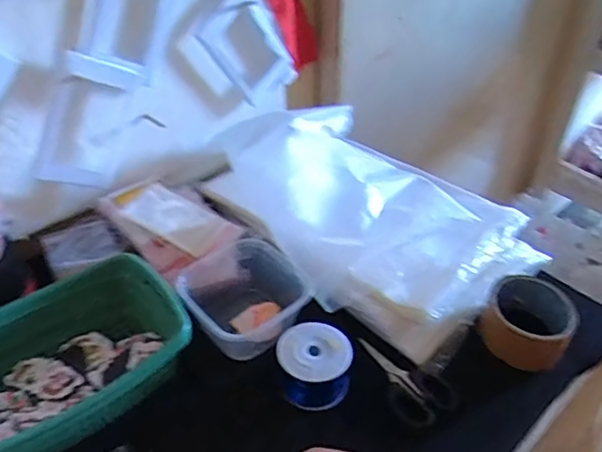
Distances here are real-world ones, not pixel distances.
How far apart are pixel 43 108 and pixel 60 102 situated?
0.74 inches

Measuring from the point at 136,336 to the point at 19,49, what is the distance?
315 mm

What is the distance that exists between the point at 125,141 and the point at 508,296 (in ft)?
1.61

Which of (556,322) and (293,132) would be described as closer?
(556,322)

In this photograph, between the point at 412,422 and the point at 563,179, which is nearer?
the point at 412,422

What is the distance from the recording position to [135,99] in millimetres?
633

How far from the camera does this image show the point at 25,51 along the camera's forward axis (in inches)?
21.02

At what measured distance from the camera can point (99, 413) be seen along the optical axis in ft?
1.56

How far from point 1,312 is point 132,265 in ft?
0.44

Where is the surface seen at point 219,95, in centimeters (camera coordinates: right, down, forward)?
(-11.0, -17.7, 72.4)

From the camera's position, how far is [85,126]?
0.61m

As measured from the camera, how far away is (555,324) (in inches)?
23.09

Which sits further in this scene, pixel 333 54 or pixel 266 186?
pixel 333 54

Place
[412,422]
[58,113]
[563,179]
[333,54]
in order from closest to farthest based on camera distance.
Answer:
[412,422] → [58,113] → [333,54] → [563,179]

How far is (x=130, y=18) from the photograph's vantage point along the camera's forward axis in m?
0.60

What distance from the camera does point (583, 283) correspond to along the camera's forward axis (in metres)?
1.18

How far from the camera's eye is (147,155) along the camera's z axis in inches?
27.20

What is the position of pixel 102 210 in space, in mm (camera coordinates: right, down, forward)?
(-241, -19, 641)

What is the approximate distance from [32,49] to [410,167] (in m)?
0.48

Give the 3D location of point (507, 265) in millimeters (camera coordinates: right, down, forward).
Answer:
(240, 46, 635)

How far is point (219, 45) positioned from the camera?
68.1cm

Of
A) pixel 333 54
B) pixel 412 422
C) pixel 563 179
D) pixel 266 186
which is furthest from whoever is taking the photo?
pixel 563 179

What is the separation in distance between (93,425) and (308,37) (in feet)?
2.00
